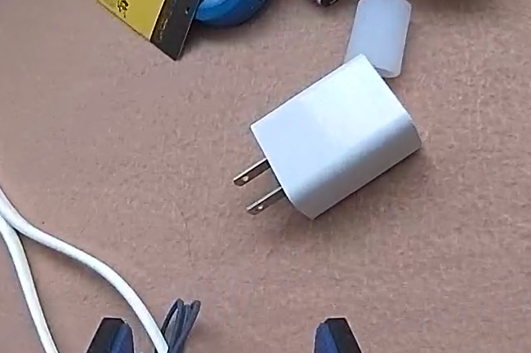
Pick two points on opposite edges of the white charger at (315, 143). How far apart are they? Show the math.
Physical size ≈ 3.7 cm
Edge pixels: (287, 101), (349, 194)
Apparent size = sqrt((349 - 287)^2 + (194 - 101)^2) = 112 px
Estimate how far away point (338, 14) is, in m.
0.192
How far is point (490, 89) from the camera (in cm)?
15.4
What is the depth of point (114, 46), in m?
0.254
